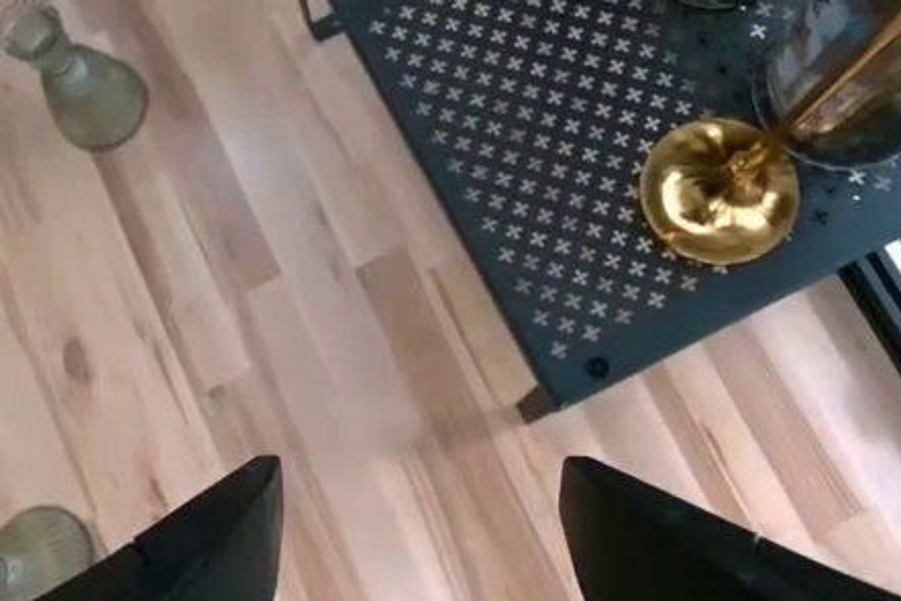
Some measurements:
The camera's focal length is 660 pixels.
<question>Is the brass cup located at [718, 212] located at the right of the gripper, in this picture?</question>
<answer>yep</answer>
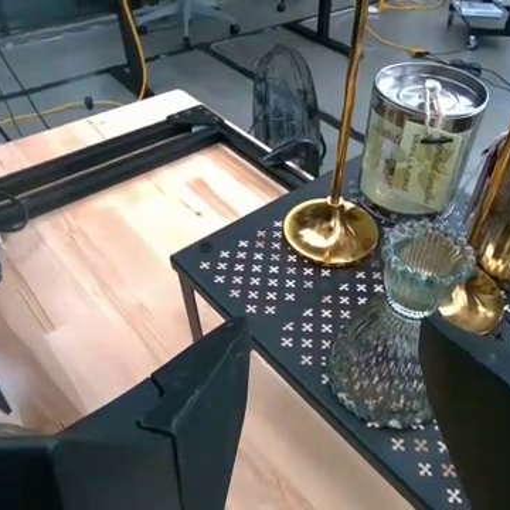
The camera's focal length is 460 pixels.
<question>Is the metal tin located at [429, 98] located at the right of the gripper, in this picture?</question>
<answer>yep</answer>
